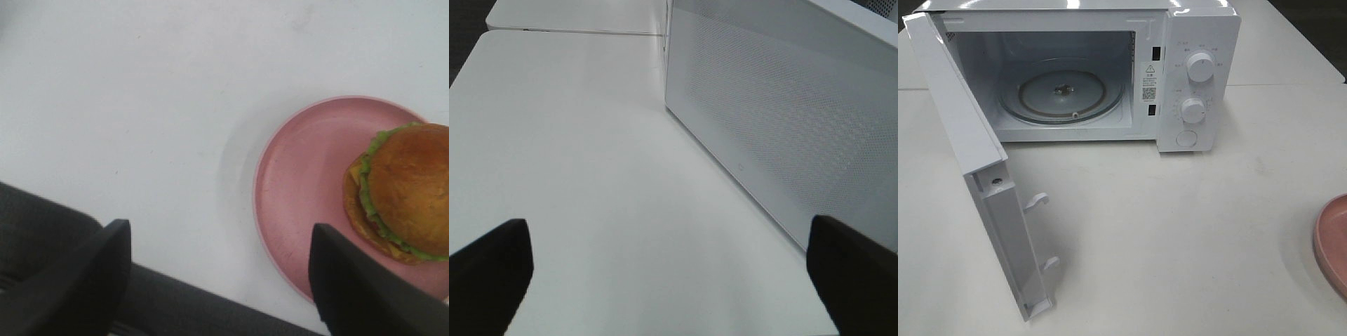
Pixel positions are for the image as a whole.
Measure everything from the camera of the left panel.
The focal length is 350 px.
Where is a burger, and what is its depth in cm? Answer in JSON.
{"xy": [403, 190], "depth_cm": 25.9}
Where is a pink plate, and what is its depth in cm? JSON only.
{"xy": [302, 190], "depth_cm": 33.3}
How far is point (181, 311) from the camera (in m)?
0.30
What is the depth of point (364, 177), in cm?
29.3
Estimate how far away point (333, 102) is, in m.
0.34
